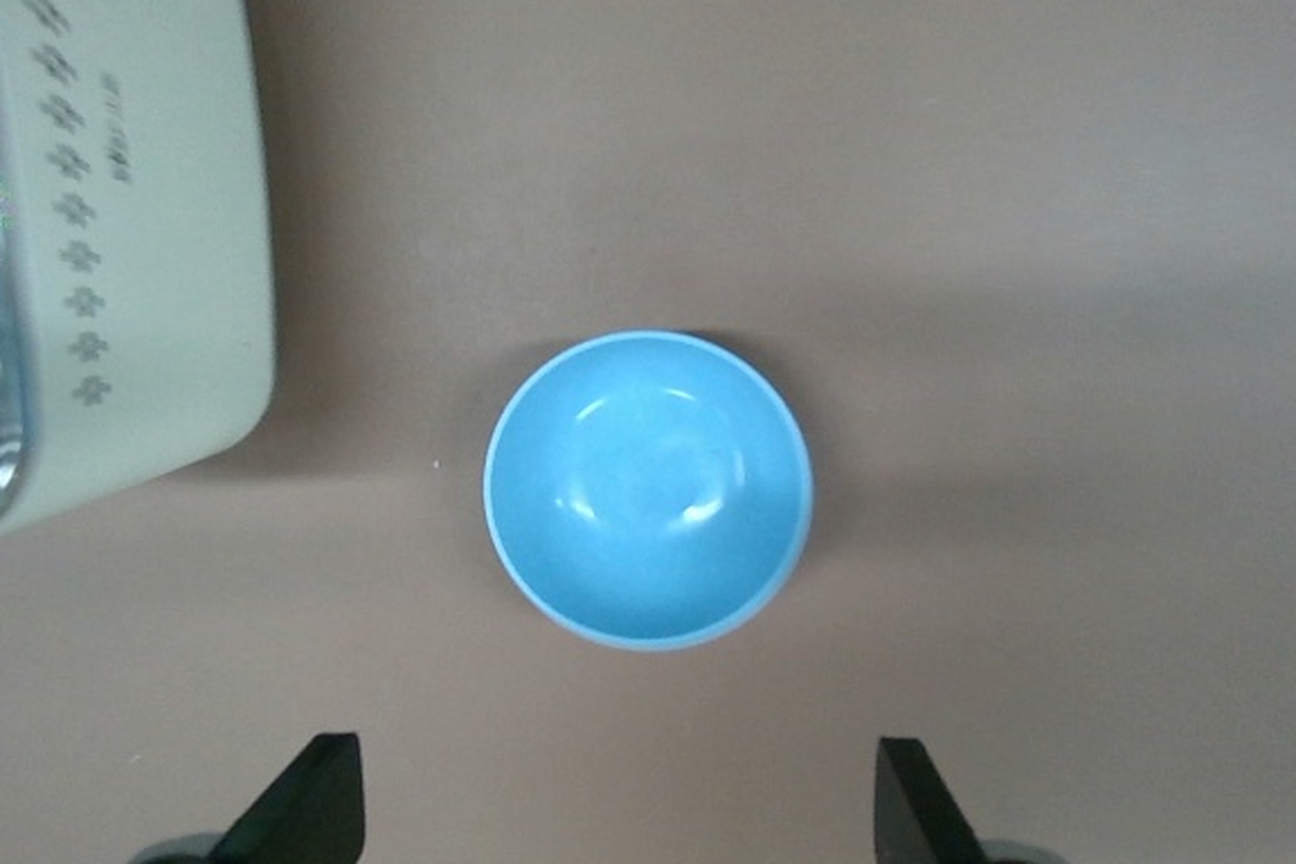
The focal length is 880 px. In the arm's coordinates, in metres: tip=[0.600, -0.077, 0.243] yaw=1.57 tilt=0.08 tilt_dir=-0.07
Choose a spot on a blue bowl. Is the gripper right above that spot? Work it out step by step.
Blue bowl: at (649, 466)
Spot straight below the gripper: (653, 513)
Error right in the picture ~ -0.002 m
Error up in the picture ~ 0.021 m
Picture right, in the arm's axes = (cos(yaw), sin(yaw)) = (cos(1.57), sin(1.57)) = (0.001, 1.000)
Picture up, in the arm's axes = (-sin(yaw), cos(yaw)) = (-1.000, 0.001)
Move = error right * picture right + error up * picture up = -0.002 * (0.001, 1.000) + 0.021 * (-1.000, 0.001) = (-0.021, -0.002) m
Goal = tip + move = (0.600, -0.077) + (-0.021, -0.002) = (0.579, -0.079) m
Length of the move = sqrt((-0.021)**2 + (-0.002)**2) = 0.021 m
Lined up (within 0.02 m)? 0.021 >= 0.02, so no
